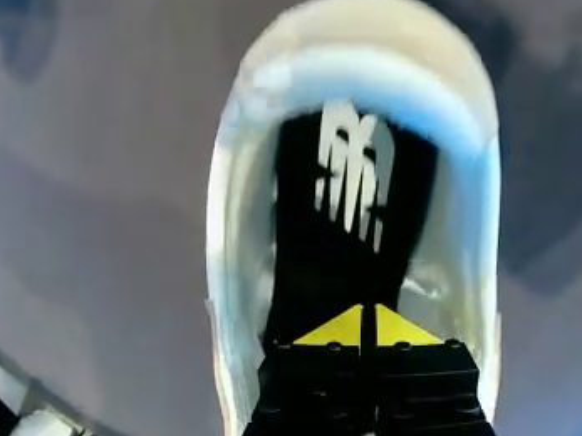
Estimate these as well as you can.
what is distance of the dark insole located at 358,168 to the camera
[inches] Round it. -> Somewhere near 5 inches.
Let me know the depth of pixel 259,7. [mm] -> The camera is 148 millimetres from pixel 259,7.
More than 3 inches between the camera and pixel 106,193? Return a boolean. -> true
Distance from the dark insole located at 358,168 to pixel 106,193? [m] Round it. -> Just about 0.17 metres.
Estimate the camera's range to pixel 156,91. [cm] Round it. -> Its depth is about 17 centimetres.
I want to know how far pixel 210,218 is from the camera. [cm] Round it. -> About 10 centimetres.
